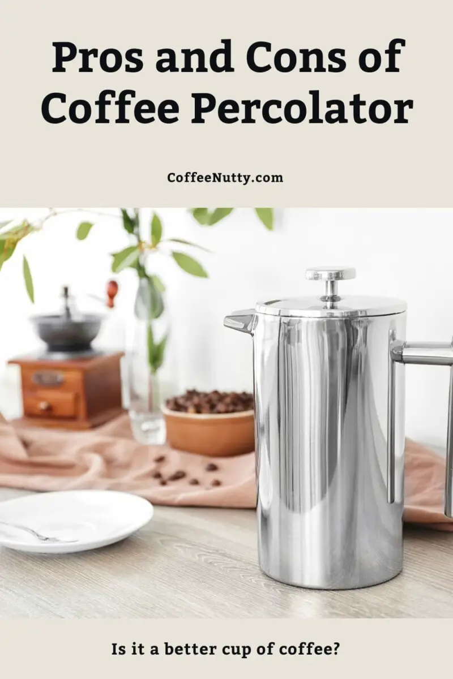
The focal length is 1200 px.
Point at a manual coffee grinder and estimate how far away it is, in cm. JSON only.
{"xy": [70, 370], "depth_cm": 156.2}
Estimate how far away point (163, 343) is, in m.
1.534
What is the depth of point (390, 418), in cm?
108.1
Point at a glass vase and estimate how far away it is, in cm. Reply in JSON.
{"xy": [147, 364], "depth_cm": 153.1}
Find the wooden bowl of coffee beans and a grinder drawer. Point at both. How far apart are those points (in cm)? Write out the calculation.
Wooden bowl of coffee beans: at (210, 423), depth ≈ 139.7 cm
Grinder drawer: at (50, 404), depth ≈ 157.3 cm
Difference across the image ≈ 21.3 cm
Depth difference = 157.3 − 139.7 = 17.6 cm
Total distance = √(difference across the image² + depth difference²) = √(21.3² + 17.6²) = 27.6 cm
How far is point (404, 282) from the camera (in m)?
1.356
